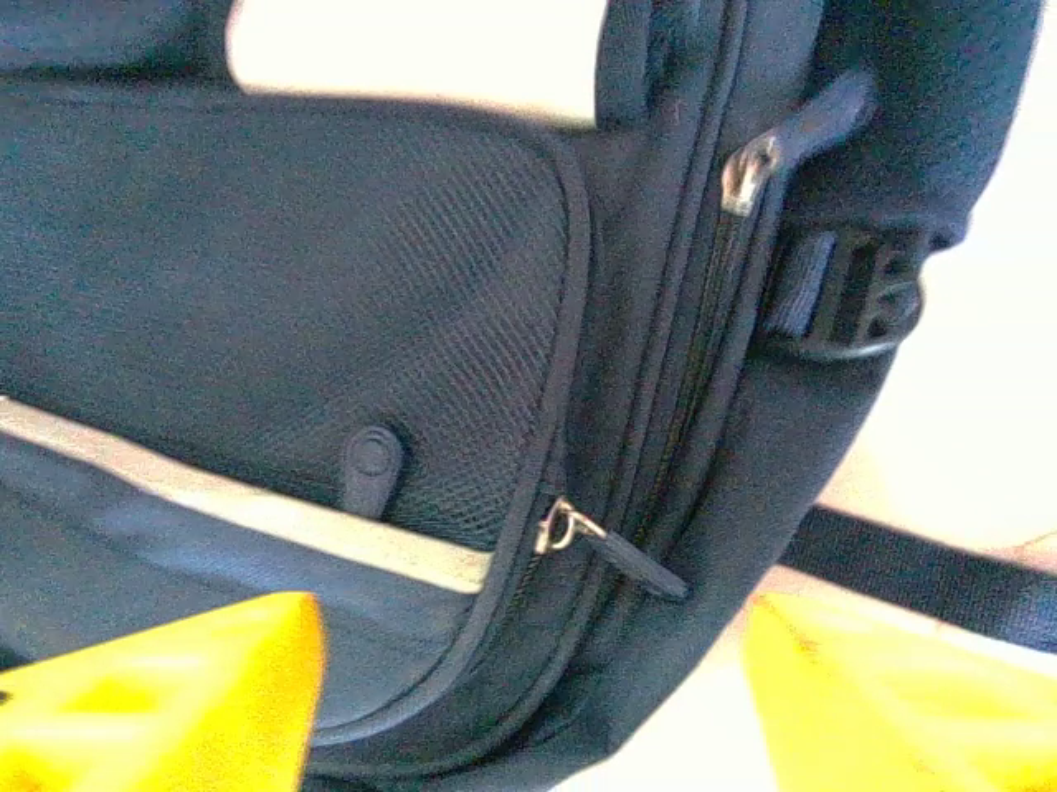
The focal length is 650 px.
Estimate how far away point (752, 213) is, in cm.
15.9
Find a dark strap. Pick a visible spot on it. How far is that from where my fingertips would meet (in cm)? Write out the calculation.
Where the fingertips would meet: pixel (534, 628), depth ≈ 9.4 cm
Dark strap: pixel (1003, 601), depth ≈ 19.2 cm
Ahead = object depth - fingertip depth = 19.2 - 9.4 = 9.8 cm
Right of the fingertips ≈ 14.2 cm
Down from the fingertips ≈ 2.8 cm
Straight-line distance = √(ahead² + right² + down²) = √(9.8² + 14.2² + 2.8²) = 17.5 cm
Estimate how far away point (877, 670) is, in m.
0.069
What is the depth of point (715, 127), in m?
0.158
